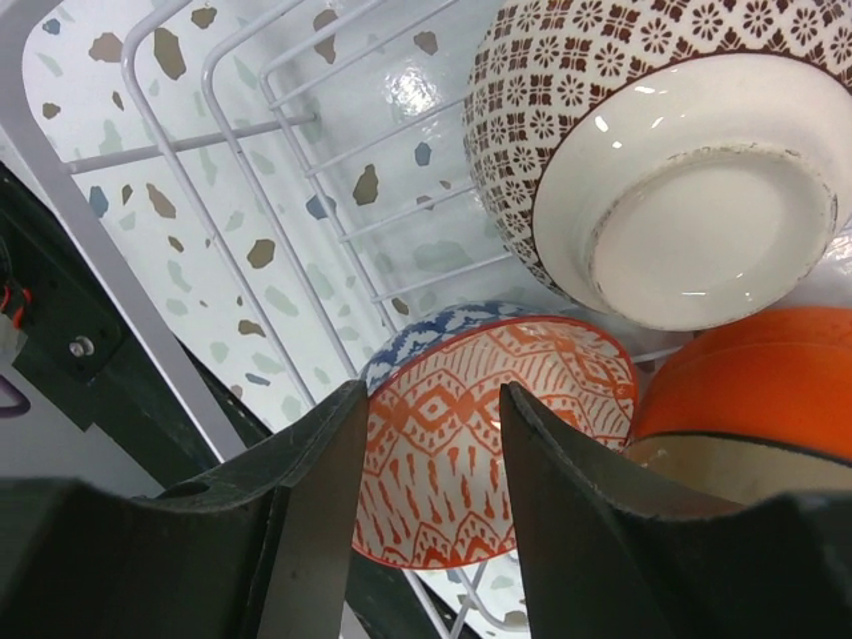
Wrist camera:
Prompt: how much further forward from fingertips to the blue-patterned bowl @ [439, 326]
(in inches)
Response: ~1.1 in

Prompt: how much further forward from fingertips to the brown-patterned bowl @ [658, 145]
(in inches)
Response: ~0.6 in

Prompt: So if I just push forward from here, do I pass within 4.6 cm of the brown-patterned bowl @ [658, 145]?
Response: no

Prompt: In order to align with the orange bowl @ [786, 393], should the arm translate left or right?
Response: right

